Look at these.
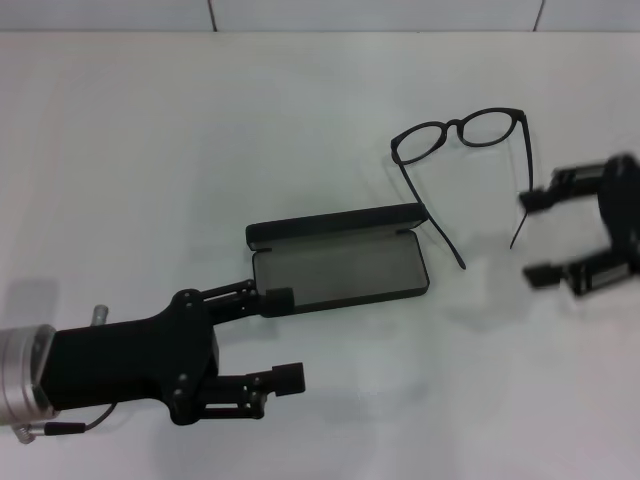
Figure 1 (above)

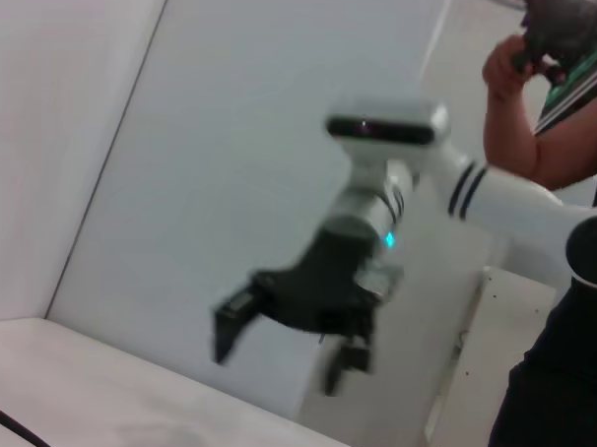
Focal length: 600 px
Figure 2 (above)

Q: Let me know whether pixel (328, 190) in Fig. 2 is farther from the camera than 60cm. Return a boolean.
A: True
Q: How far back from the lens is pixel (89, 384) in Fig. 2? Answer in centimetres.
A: 69.0
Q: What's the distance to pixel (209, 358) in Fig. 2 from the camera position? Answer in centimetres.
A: 87.2
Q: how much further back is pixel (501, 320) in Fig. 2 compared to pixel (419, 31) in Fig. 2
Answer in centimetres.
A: 106.2
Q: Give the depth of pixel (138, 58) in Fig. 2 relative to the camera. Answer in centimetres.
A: 88.4
